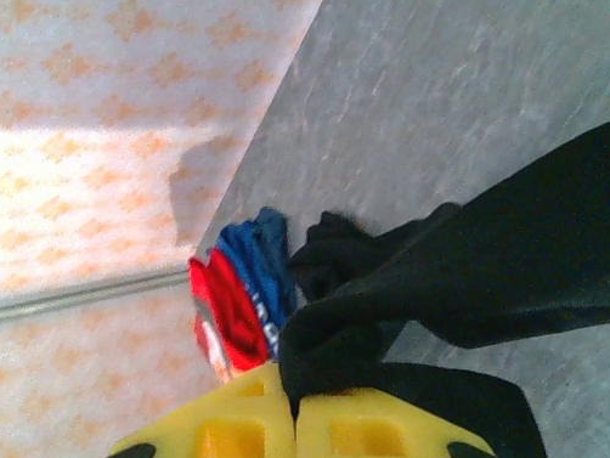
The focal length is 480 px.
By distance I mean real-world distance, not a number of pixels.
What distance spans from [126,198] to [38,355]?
368 millimetres

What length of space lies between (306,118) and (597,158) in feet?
1.265

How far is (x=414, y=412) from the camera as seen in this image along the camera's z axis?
7.3 centimetres

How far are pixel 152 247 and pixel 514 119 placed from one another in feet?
2.506

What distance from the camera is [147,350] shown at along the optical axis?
0.991 m

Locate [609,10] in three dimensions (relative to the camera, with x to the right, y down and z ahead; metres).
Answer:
(0.222, -0.160, 0.340)

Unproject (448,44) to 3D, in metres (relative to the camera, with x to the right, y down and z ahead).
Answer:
(0.139, -0.178, 0.451)

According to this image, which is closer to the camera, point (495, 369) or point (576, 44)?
point (576, 44)

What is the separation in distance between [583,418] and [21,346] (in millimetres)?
913

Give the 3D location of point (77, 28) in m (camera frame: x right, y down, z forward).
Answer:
(-0.252, -0.222, 0.508)

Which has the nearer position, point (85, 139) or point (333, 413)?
point (333, 413)

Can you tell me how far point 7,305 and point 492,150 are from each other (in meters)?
0.899

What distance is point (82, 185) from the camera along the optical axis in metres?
0.726

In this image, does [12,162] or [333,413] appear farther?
[12,162]

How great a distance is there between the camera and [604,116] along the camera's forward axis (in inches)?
13.93

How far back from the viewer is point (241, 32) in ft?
1.993

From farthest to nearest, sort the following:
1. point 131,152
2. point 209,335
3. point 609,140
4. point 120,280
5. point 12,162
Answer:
point 120,280 → point 209,335 → point 131,152 → point 12,162 → point 609,140

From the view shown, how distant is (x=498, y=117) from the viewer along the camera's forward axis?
42.2 cm

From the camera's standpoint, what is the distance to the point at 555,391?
0.421 m

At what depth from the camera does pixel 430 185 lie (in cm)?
49.5

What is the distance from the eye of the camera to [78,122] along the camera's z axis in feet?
2.028

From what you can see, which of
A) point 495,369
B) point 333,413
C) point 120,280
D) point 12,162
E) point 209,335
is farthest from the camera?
point 120,280

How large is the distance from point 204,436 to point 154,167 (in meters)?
0.741
